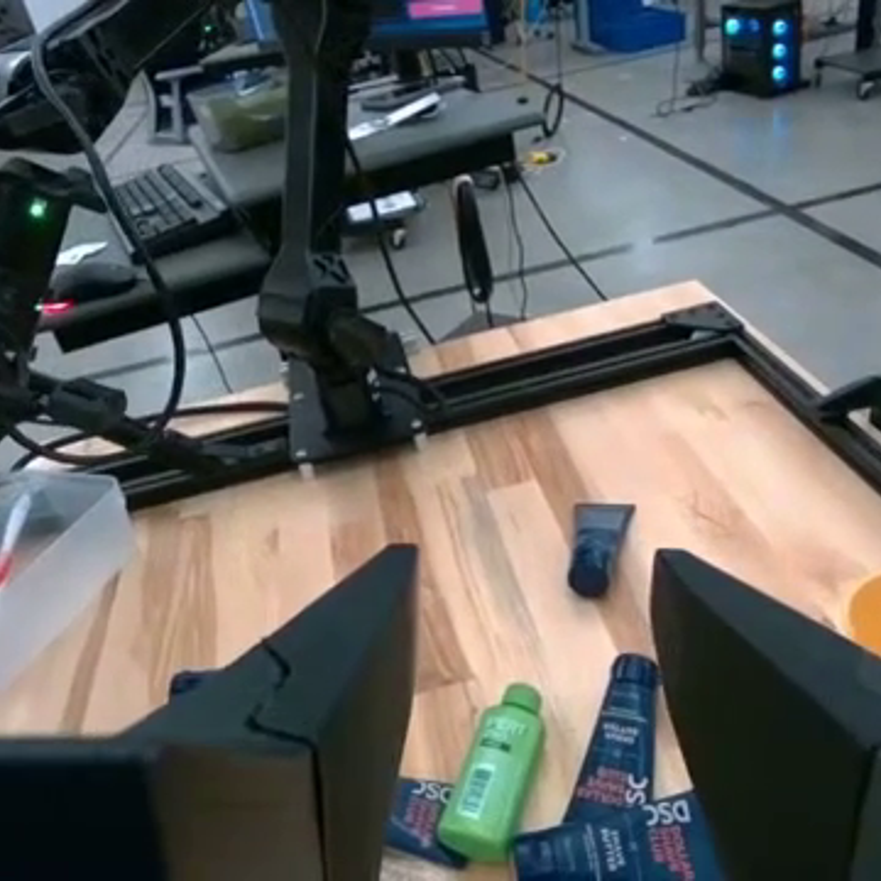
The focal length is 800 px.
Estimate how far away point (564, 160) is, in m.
4.454
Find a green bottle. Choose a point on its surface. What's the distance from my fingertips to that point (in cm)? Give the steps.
Where the fingertips would meet: pixel (539, 579), depth ≈ 10.9 cm
Green bottle: pixel (478, 823), depth ≈ 39.9 cm
Forward = object depth − fingertip depth = 39.9 − 10.9 = 29.0 cm
Right of the fingertips ≈ -0.2 cm
Down from the fingertips ≈ 17.2 cm
Straight-line distance = √(forward² + right² + down²) = √(29.0² + (-0.2)² + 17.2²) = 33.7 cm
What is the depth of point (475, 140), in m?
1.122
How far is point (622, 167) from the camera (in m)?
4.153
